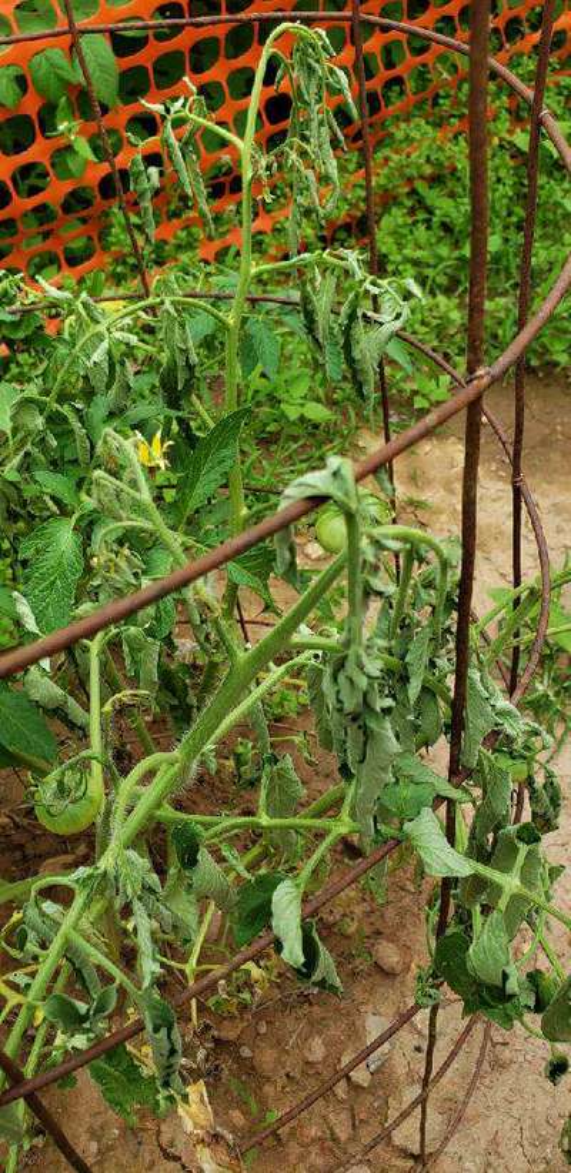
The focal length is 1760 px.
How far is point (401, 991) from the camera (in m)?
1.43
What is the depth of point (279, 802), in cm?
116.3
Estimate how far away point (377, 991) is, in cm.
142.6
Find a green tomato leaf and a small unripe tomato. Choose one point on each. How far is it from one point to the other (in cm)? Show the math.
Green tomato leaf: pixel (52, 571), depth ≈ 107.0 cm
Small unripe tomato: pixel (337, 521), depth ≈ 98.6 cm
Gap in the image plane ≈ 17.3 cm
Depth gap = 107.0 - 98.6 = 8.4 cm
Total distance = √(gap in the image plane² + depth gap²) = √(17.3² + 8.4²) = 19.2 cm
